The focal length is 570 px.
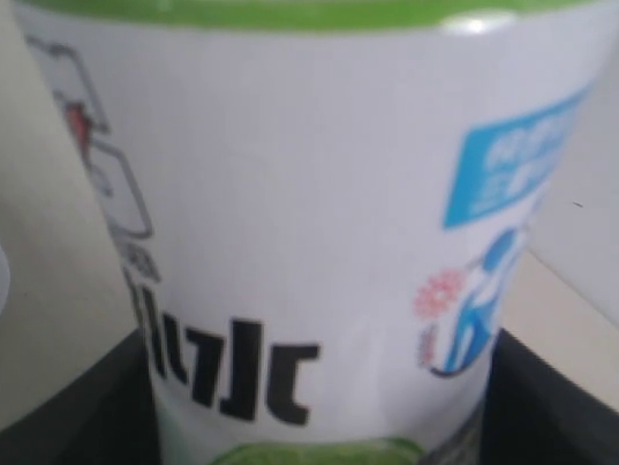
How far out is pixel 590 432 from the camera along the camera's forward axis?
0.245 ft

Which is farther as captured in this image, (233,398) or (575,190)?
(575,190)

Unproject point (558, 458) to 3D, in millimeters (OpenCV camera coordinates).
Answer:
(33, 30, 77)

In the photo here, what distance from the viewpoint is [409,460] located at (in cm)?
7.3

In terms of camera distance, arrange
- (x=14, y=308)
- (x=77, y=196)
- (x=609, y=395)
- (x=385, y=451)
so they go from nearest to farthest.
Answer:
1. (x=385, y=451)
2. (x=14, y=308)
3. (x=77, y=196)
4. (x=609, y=395)

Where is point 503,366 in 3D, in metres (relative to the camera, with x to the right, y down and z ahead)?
(0.031, 0.021, 0.092)

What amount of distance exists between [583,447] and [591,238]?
0.31 m

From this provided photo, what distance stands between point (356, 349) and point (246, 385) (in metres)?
0.01

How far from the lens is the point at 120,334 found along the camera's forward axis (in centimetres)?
19.5

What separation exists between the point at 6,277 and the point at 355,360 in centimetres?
15.6

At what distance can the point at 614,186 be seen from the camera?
0.33 m

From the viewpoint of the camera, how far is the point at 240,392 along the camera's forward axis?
0.07 meters

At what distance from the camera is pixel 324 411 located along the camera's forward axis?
0.07m

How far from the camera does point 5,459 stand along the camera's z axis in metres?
0.07

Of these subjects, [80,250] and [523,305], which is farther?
[523,305]

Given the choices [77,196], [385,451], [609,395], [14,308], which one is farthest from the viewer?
[609,395]

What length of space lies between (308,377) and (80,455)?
0.103 ft

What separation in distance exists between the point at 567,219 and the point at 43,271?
0.973ft

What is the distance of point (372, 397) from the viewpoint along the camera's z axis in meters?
0.08

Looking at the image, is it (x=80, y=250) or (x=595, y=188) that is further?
(x=595, y=188)

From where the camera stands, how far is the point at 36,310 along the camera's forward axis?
7.37 inches

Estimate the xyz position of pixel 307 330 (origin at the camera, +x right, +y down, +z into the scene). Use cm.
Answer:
(0.0, 1.2, 7.2)
